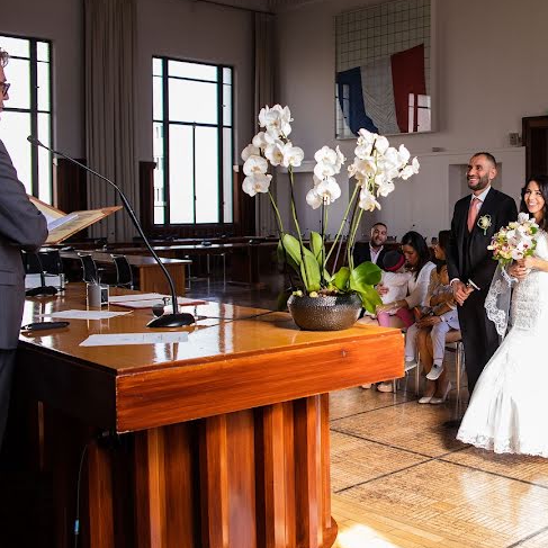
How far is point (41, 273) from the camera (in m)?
4.254
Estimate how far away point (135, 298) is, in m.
4.070
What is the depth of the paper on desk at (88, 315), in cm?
341.1
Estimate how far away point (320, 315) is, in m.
2.828
